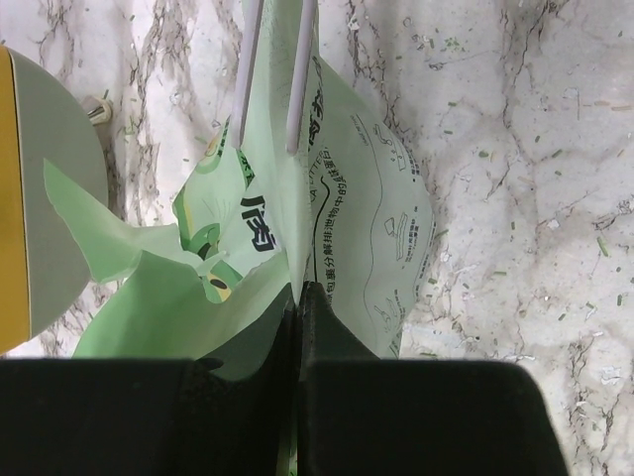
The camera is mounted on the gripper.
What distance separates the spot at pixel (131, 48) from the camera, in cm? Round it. 33 cm
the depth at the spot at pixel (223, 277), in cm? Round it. 20 cm
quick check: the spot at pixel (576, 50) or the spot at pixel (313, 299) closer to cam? the spot at pixel (313, 299)
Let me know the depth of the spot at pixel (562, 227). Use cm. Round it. 26 cm
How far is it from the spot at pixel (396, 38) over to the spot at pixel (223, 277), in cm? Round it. 20 cm
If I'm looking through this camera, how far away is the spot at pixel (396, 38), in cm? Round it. 26 cm
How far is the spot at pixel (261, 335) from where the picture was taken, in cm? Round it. 9 cm
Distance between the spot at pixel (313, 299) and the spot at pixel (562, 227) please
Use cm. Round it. 22 cm
